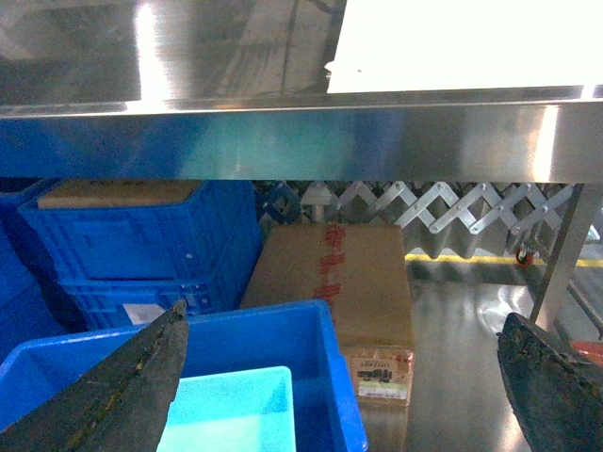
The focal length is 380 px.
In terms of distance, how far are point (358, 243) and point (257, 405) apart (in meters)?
0.529

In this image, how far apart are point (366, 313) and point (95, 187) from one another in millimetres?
591

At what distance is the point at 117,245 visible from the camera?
2.221 ft

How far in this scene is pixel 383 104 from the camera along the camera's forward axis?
13.15 inches

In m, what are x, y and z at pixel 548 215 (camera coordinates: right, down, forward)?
(0.661, -0.050, 1.021)

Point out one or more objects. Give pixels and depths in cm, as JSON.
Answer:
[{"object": "cardboard carton", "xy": [359, 283], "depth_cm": 87.5}]

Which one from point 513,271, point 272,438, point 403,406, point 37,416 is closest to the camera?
point 37,416

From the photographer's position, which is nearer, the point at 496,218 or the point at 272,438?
the point at 272,438

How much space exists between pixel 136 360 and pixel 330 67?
0.338 metres

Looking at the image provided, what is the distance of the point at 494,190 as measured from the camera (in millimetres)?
1010

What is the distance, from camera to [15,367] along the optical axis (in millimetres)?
543

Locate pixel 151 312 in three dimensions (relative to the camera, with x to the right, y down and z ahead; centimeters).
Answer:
(-31.1, 15.8, 75.3)

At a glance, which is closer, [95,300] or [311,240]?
[95,300]

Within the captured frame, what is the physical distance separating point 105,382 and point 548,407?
0.297 feet

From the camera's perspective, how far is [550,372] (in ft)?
0.260

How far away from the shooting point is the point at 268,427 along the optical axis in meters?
0.580

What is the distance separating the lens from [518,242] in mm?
1082

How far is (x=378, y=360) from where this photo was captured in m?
0.730
